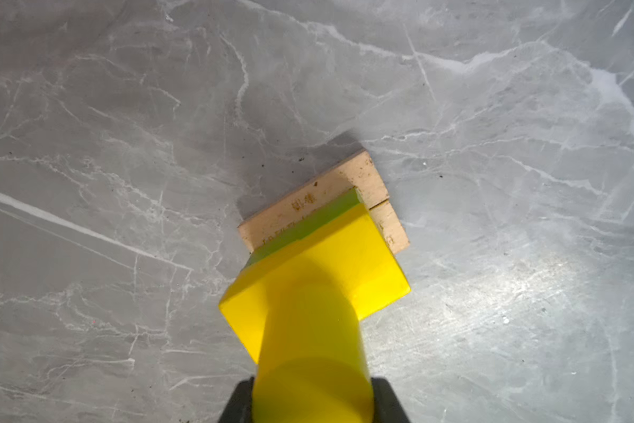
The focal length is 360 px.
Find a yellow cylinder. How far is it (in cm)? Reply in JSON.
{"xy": [313, 403], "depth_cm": 8.2}
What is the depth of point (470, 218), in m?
0.187
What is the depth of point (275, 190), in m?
0.190
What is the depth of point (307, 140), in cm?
18.4
